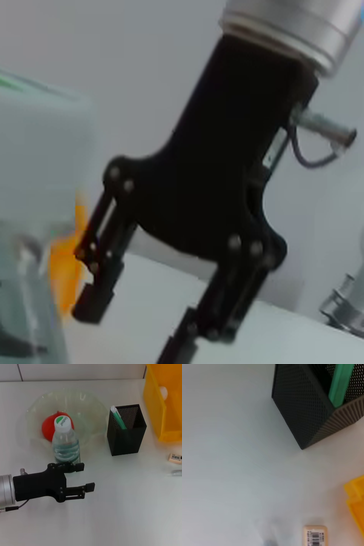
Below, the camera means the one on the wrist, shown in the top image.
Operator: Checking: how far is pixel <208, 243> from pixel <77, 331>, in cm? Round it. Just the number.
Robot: 18
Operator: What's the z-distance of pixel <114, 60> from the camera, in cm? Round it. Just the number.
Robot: 81
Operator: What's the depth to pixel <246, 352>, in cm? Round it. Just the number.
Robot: 63
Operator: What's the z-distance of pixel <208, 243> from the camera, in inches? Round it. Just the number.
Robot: 17
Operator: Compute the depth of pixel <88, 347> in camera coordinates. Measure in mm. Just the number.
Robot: 546
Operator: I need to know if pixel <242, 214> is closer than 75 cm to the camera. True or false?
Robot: True
